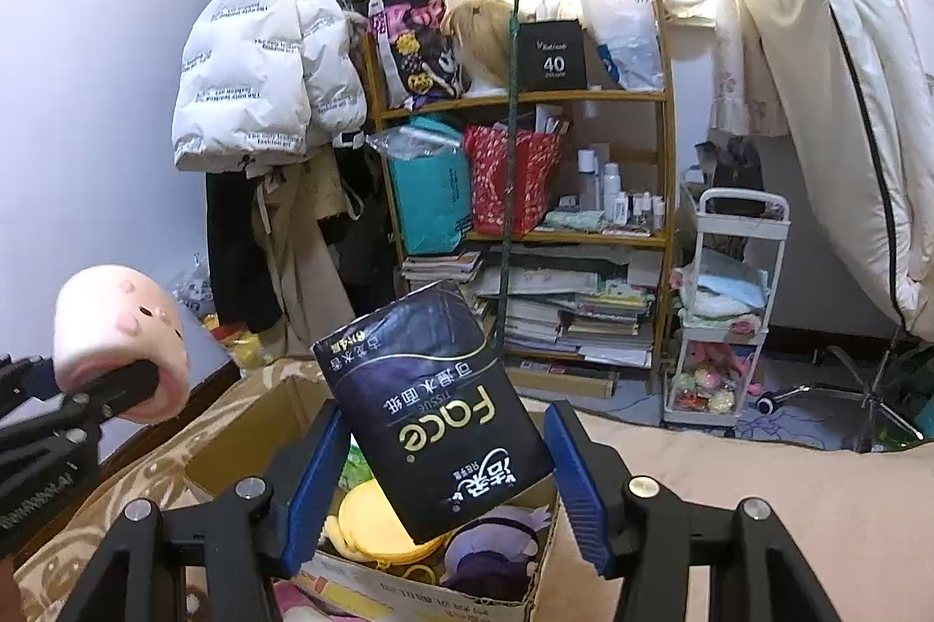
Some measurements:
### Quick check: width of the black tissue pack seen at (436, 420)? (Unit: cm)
4.4 cm.

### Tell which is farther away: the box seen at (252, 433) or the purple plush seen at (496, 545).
The box.

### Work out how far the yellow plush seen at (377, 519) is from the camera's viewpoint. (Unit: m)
0.261 m.

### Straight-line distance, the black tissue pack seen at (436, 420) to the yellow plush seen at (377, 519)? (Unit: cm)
20.7 cm.

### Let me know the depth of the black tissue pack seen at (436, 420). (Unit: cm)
10.3 cm.

